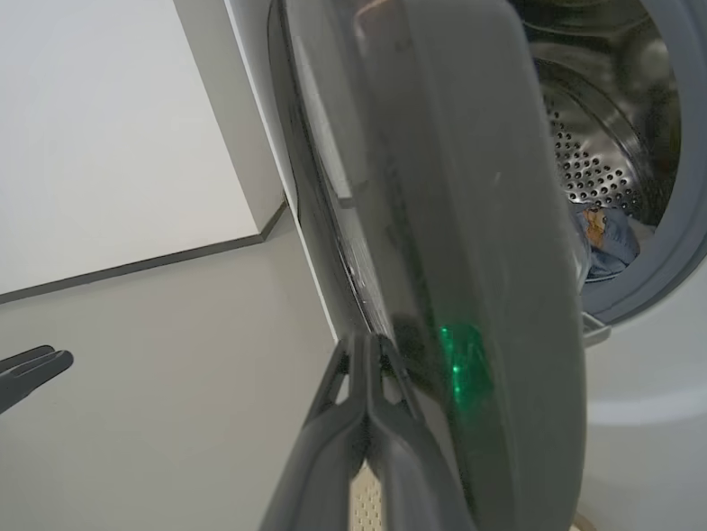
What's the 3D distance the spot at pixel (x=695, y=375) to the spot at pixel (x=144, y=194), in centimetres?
160 centimetres
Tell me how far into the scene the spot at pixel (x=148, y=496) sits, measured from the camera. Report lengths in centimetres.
68 centimetres
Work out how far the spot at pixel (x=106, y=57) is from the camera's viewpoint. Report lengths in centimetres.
130 centimetres
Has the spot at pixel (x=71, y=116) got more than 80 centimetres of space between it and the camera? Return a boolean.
true
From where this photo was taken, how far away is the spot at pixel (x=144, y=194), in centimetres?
152 centimetres
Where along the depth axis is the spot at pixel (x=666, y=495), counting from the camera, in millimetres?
314 millimetres
